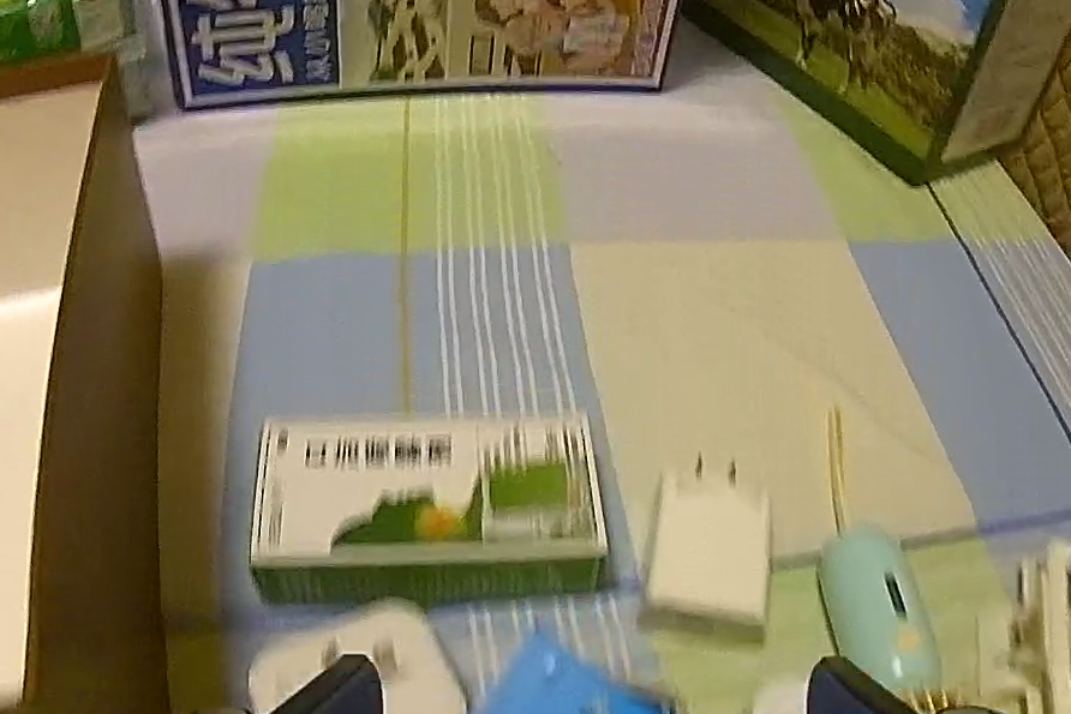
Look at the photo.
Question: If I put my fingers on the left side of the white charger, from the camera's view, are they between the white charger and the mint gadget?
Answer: no

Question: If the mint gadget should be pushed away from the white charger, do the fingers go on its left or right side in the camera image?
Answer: left

